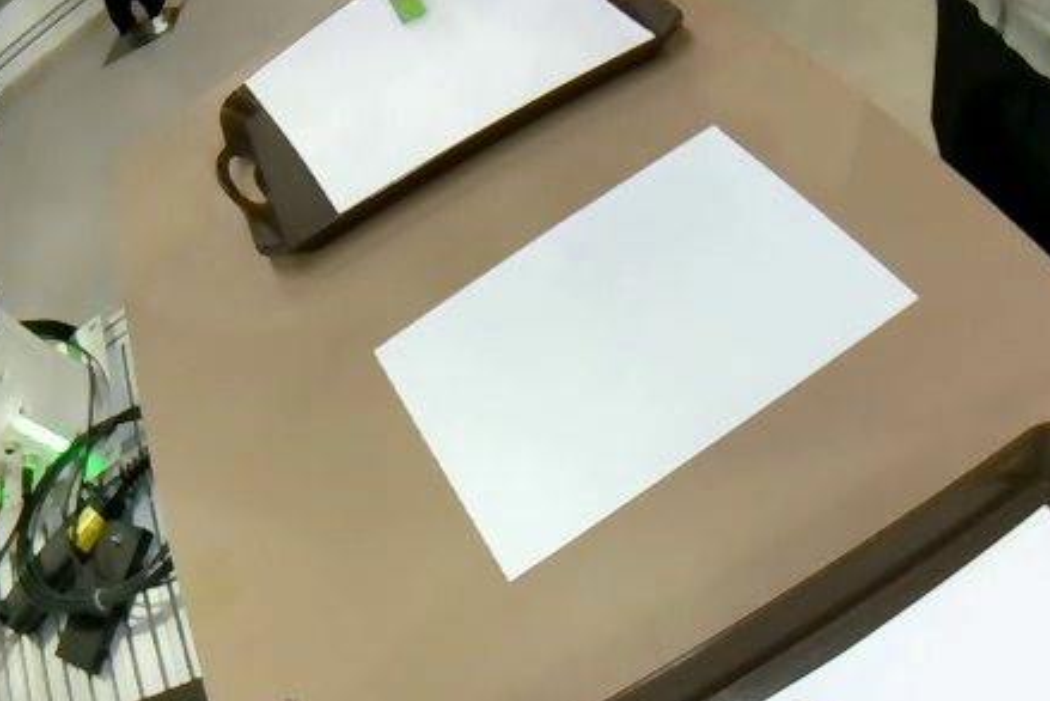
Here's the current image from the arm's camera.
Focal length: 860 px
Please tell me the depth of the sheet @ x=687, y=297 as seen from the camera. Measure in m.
Its depth is about 0.530 metres.
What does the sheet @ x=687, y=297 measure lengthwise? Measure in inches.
Roughly 11.5 inches at its longest.
